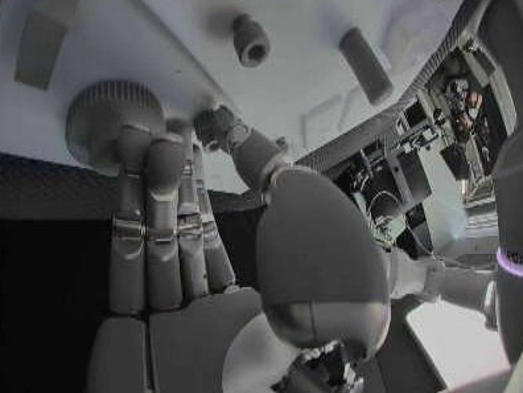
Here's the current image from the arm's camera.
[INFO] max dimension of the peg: 2 cm
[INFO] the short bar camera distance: 8 cm
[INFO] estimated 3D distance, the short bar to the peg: 7 cm
